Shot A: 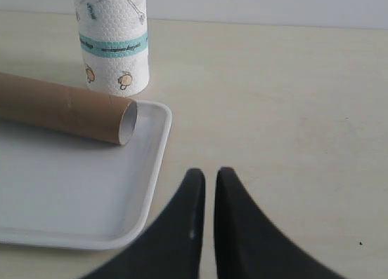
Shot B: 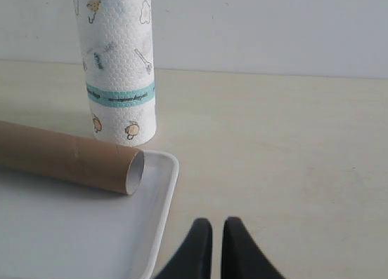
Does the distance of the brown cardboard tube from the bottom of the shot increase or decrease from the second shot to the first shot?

Increase.

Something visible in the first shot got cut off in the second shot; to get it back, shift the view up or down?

Down.

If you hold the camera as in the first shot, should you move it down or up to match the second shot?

Up.

